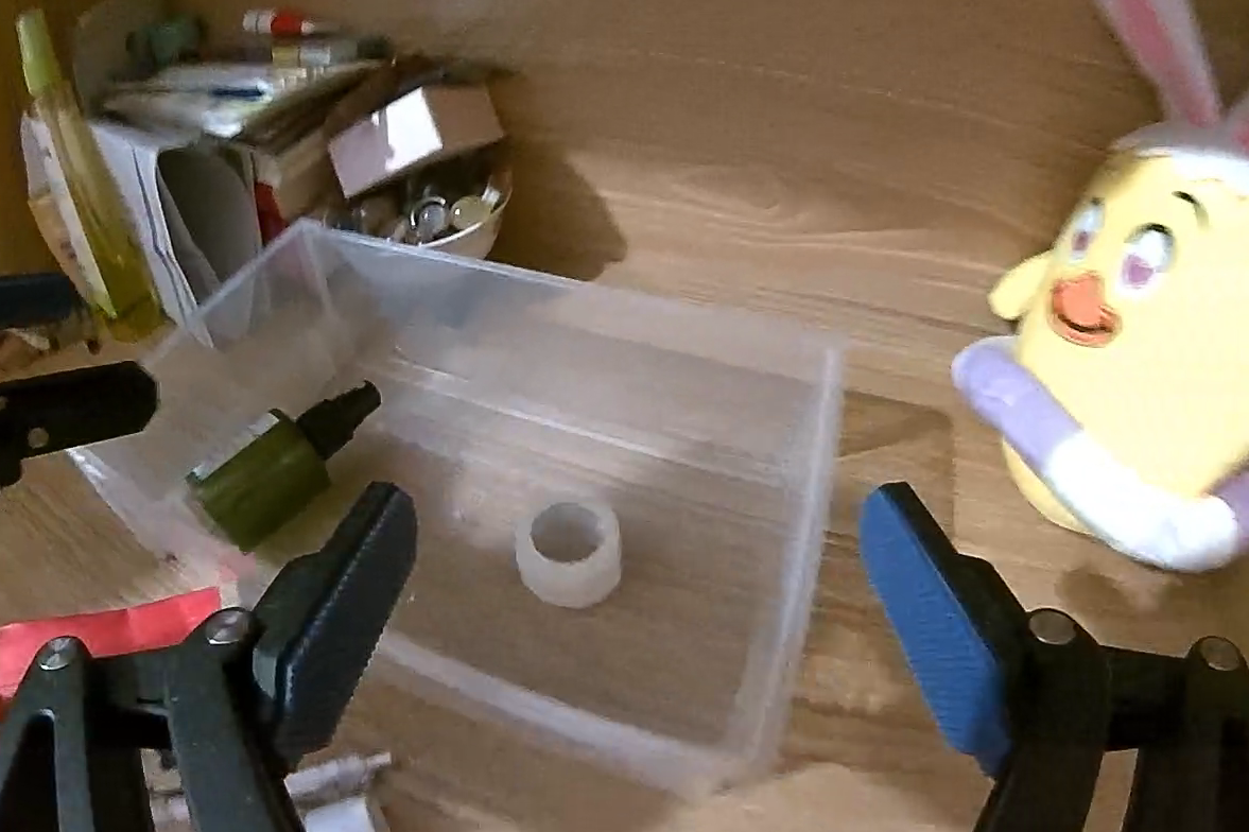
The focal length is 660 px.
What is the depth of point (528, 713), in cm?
13.4
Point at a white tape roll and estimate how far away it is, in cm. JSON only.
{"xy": [567, 544], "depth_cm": 23.3}
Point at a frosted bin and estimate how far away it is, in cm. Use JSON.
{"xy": [525, 391], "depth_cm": 30.8}
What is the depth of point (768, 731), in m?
0.130
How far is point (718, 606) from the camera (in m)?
0.232
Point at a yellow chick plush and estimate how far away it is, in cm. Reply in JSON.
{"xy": [1150, 371], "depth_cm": 17.9}
